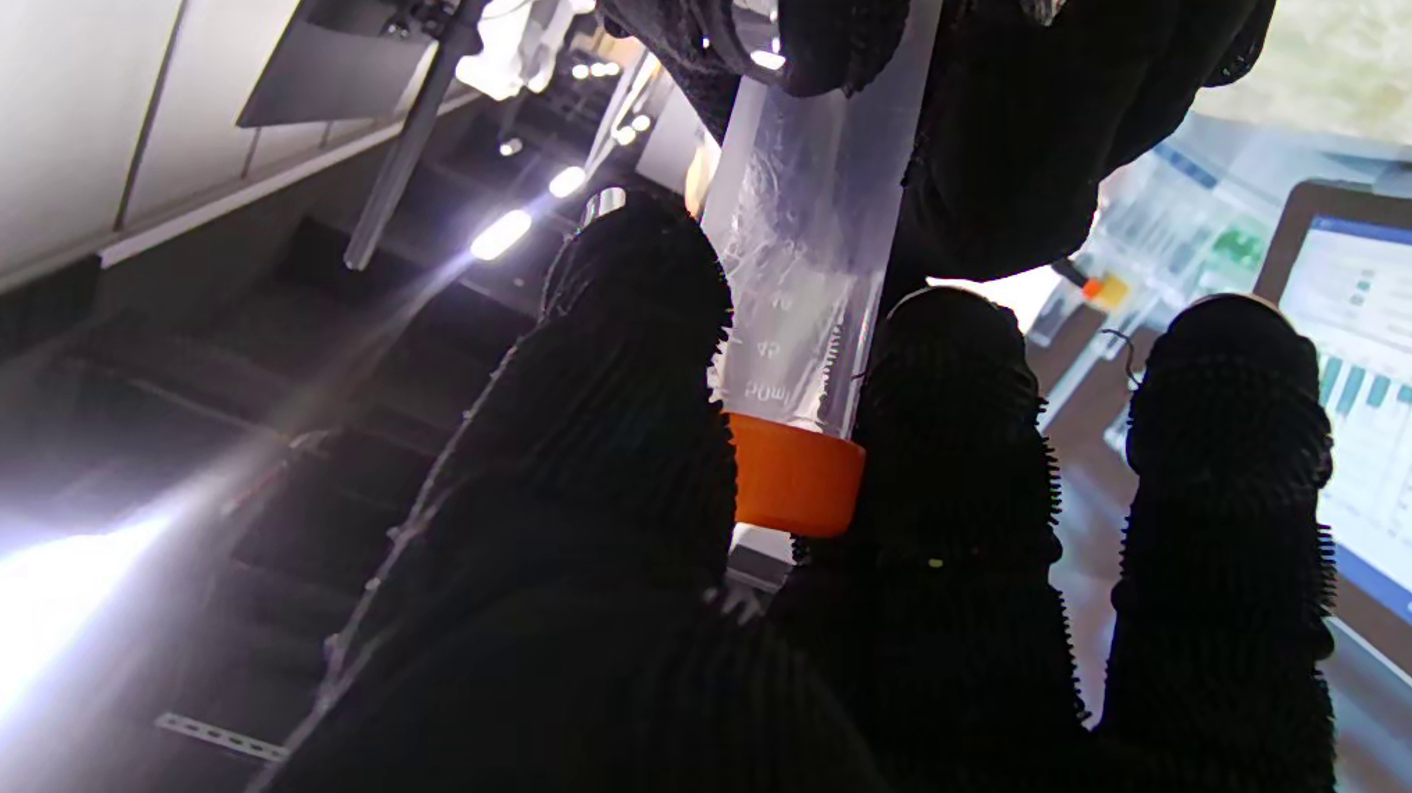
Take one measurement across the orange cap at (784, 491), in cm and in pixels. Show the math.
Actual size ≈ 1.5 cm
Edges: (776, 528), (798, 429)
Apparent size = √((798 − 776)² + (528 − 429)²) = 101 px
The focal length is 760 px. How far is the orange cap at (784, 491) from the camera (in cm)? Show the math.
Depth = focal length × actual size ÷ apparent size = 760 × 1.5 ÷ 101 = 11.3 cm
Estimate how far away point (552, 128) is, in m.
5.19
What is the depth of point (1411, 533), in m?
0.59
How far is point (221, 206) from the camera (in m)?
3.79
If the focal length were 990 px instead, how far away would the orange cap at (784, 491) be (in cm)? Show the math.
Depth = focal length × actual size ÷ apparent size = 990 × 1.5 ÷ 101 = 14.7 cm
